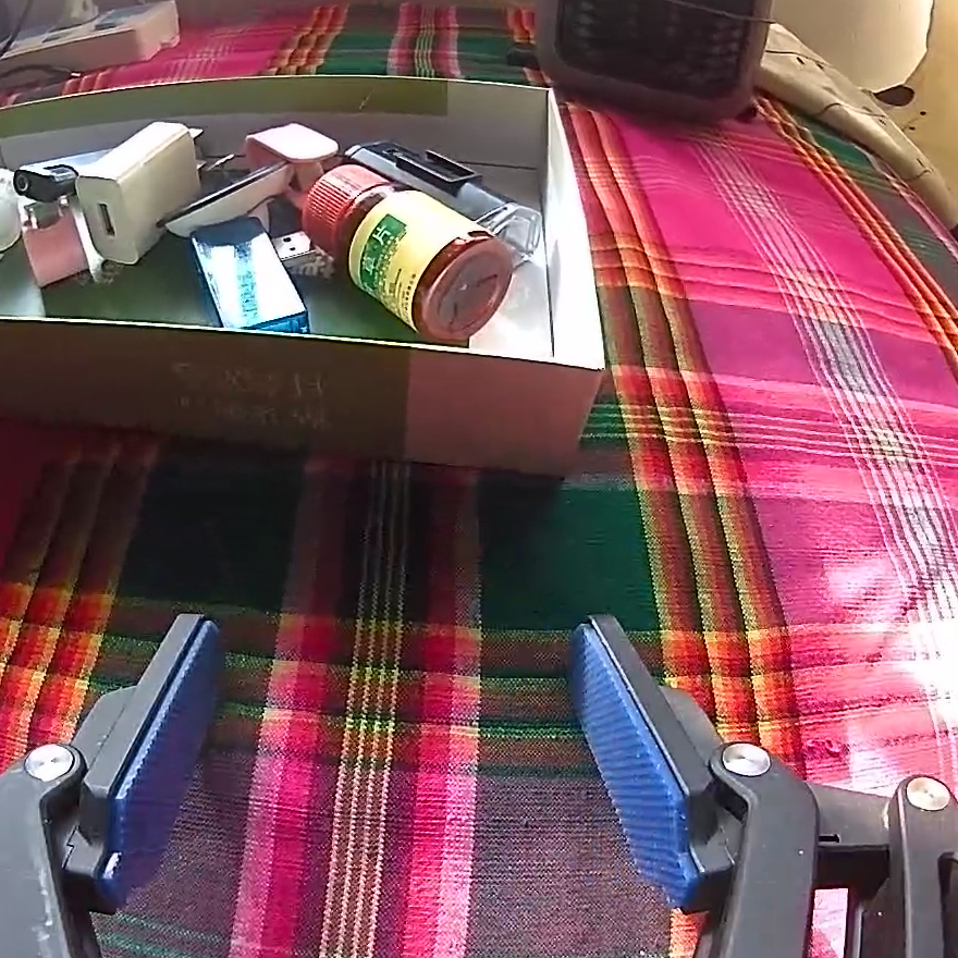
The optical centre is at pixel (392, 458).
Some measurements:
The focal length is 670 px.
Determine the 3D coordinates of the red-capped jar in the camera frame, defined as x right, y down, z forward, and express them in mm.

(11, -43, 150)

